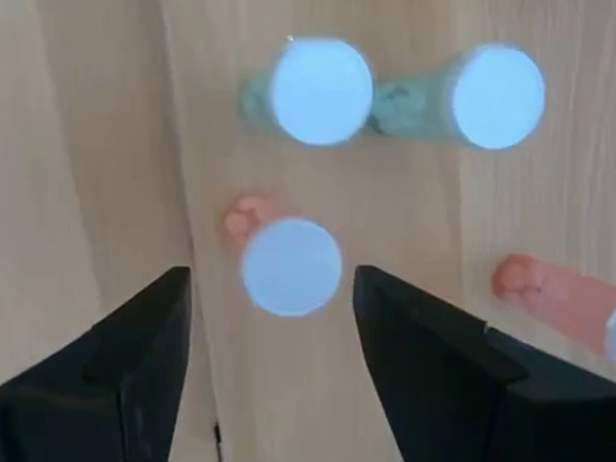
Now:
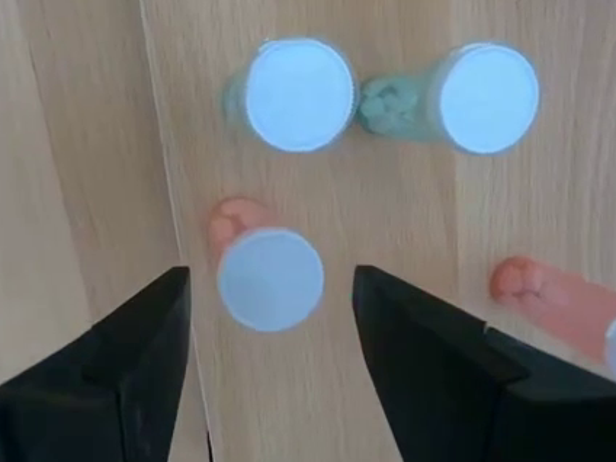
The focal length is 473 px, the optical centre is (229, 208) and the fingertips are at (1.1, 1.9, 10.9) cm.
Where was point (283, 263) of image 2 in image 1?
[303, 250]
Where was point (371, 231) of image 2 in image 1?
[379, 227]
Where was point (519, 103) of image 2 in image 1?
[528, 101]
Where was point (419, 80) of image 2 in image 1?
[428, 82]
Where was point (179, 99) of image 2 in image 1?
[197, 99]
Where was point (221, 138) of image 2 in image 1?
[238, 137]
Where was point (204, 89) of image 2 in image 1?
[221, 89]
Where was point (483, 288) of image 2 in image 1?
[486, 284]
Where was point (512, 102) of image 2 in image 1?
[521, 99]
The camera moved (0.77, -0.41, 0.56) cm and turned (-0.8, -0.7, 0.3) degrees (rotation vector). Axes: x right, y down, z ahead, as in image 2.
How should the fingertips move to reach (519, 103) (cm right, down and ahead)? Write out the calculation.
Same point in image 1: (528, 101)
Lens distortion: small
Without the rotation = (528, 101) rotated by (0.8, 0.7, -0.3) degrees = (537, 92)
Parallax in x = 537 − 519 = 18 px
Pixels from centre = 537 − 229 = 308 px
Depth = (focal length × move right − pixels from centre × move ahead) ÷ parallax = (473 × 0.77 − 308 × 0.56) ÷ 18 = (364.21 − 172.48) ÷ 18 = 191.73 ÷ 18 = 10.7 cm
Right of the camera = (x − centre x) × depth ÷ focal length = (519 − 229) × 10.7 ÷ 473 = 6.6 cm
Down from the camera = (y − centre y) × depth ÷ focal length = (103 − 208) × 10.7 ÷ 473 = -2.4 cm
Offset = (right, down, depth) − fingertips = (6.6, -2.4, 10.7) − (1.1, 1.9, 10.9) = (5.5, -4.3, -0.2) cm
If I closed now, would that point be between the fingertips? no
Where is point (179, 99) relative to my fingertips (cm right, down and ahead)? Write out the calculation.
Same point in image 1: (197, 99)
Lens distortion: small
Without the rotation = (197, 99) rotated by (0.8, 0.7, -0.3) degrees = (202, 92)
Parallax in x = 202 − 179 = 23 px
Pixels from centre = 202 − 229 = -27 px
Depth = (focal length × move right − pixels from centre × move ahead) ÷ parallax = (473 × 0.77 − (-27) × 0.56) ÷ 23 = (364.21 − (-15.12)) ÷ 23 = 379.33 ÷ 23 = 16.5 cm
Right of the camera = (x − centre x) × depth ÷ focal length = (179 − 229) × 16.5 ÷ 473 = -1.7 cm
Down from the camera = (y − centre y) × depth ÷ focal length = (99 − 208) × 16.5 ÷ 473 = -3.8 cm
Offset = (right, down, depth) − fingertips = (-1.7, -3.8, 16.5) − (1.1, 1.9, 10.9) = (-2.8, -5.7, 5.6) cm
If I closed now, would that point be between the fingertips? no
